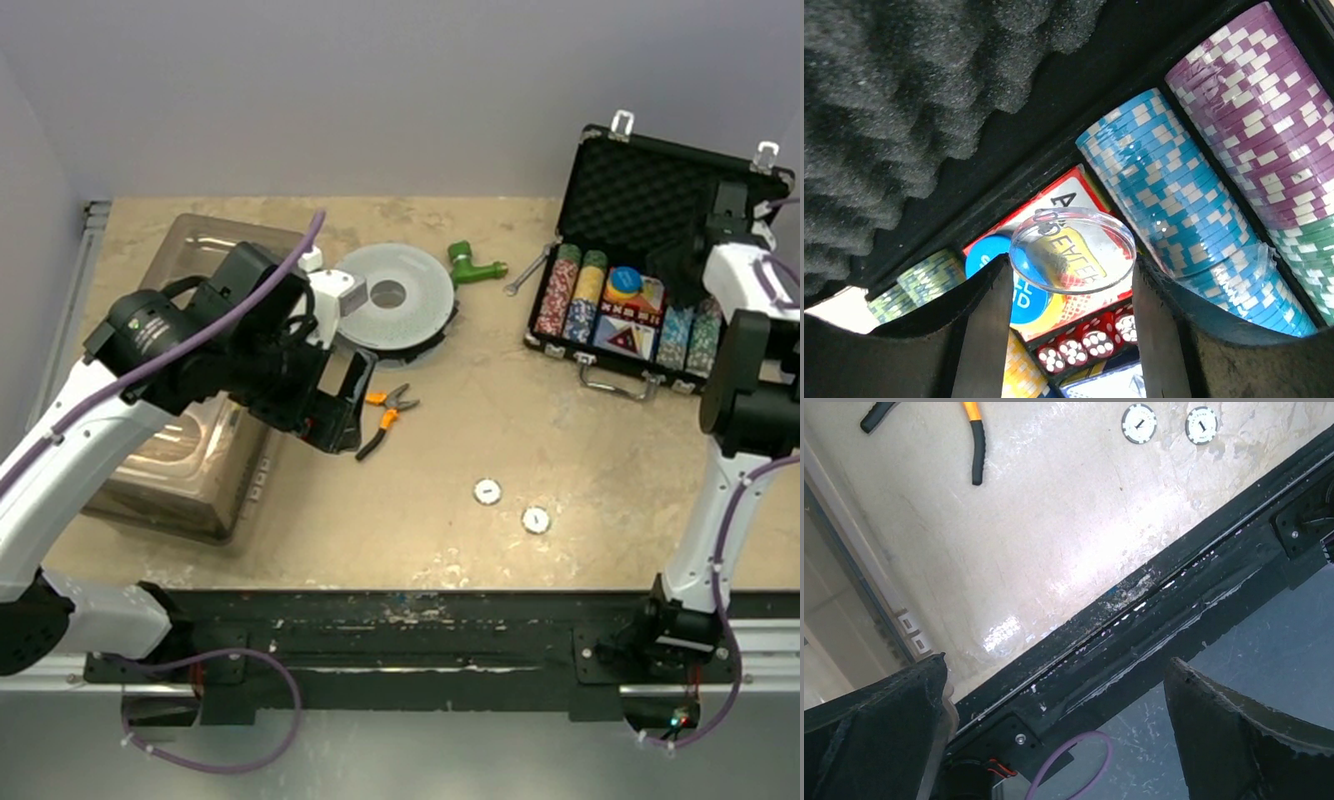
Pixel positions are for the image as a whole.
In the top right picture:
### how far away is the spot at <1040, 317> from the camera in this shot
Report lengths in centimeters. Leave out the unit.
18.7

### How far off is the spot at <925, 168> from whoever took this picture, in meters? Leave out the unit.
0.156

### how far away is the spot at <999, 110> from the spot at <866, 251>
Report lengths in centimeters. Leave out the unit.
12.7

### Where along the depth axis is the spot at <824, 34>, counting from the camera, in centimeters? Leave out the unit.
6.7

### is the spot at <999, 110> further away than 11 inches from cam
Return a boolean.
False

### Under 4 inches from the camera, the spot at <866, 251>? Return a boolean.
False

